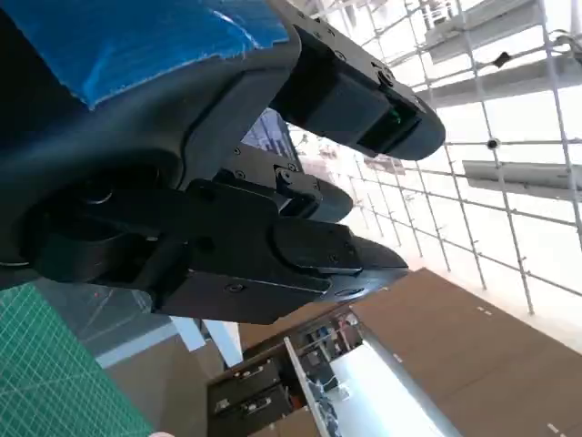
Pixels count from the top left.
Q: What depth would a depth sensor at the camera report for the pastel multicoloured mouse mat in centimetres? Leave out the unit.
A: Pastel multicoloured mouse mat not found
Q: Give the pixel coordinates of the mat.
A: (45, 383)
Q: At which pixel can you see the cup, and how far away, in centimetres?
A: Not in the image
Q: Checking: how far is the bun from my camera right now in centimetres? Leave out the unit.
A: No bun visible
